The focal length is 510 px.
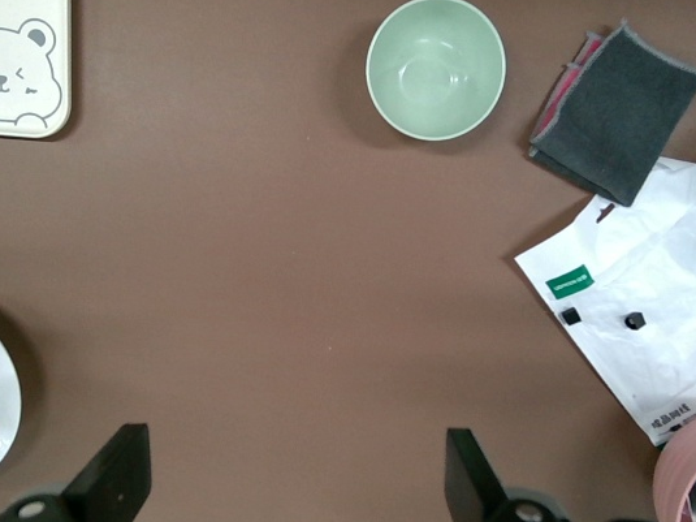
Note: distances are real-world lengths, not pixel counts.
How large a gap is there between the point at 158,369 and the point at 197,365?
0.04 m

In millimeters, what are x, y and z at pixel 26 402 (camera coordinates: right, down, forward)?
(-347, 153, 531)

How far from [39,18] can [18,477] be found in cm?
48.2

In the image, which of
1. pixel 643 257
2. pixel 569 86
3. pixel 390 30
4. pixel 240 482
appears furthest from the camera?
pixel 240 482

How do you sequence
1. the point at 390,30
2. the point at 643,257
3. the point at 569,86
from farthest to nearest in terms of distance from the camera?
1. the point at 643,257
2. the point at 569,86
3. the point at 390,30

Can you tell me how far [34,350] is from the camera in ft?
1.71

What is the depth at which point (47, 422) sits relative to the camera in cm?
53.6

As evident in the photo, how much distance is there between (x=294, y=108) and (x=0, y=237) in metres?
0.33

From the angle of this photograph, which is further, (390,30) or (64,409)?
(64,409)

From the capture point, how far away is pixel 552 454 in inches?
21.94

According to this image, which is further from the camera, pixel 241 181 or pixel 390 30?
pixel 241 181

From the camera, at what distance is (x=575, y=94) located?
1.569 feet

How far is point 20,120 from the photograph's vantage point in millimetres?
479

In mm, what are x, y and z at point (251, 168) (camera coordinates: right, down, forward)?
(-96, -92, 497)

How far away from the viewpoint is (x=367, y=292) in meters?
0.52

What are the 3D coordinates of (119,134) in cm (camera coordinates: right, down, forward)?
(-22.6, -12.5, 48.8)

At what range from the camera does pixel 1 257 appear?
504 millimetres

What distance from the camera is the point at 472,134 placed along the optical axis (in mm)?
498

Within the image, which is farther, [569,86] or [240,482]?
[240,482]

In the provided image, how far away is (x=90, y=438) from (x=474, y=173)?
1.623 ft

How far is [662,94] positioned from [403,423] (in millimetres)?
418

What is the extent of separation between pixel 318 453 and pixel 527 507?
18.70 inches

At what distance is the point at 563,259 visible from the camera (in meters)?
0.51
